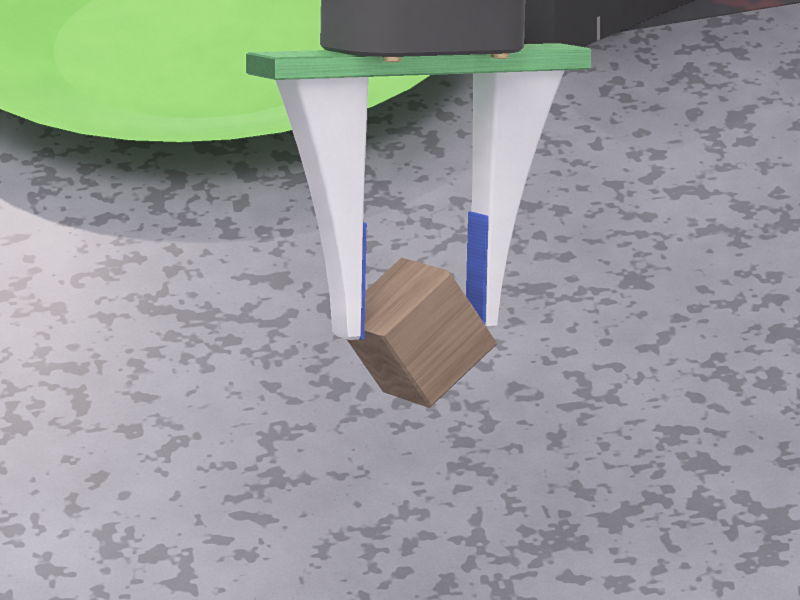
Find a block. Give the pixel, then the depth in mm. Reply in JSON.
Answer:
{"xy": [420, 332], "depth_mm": 916}

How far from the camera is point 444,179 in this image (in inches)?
49.77

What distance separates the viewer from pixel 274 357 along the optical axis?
116.6 centimetres

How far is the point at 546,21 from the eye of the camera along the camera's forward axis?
1.333 m

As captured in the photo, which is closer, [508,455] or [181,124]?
[508,455]

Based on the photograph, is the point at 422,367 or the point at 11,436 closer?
the point at 422,367

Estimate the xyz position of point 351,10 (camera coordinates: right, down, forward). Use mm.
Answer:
(-13, -77, 896)

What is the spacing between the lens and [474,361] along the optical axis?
0.926m

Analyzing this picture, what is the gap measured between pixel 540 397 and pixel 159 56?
28.1 cm

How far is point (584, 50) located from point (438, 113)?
0.373 meters

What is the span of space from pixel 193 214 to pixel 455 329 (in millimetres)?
343

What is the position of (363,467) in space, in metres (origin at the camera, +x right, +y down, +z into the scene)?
(-0.012, 0.055, 1.110)

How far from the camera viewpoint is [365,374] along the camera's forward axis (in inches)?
45.50

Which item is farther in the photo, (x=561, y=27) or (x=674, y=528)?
(x=561, y=27)

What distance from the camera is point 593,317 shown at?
3.874ft

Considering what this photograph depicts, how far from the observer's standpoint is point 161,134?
1262 millimetres

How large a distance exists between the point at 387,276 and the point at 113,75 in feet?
1.377

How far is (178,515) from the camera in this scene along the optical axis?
1.091 meters
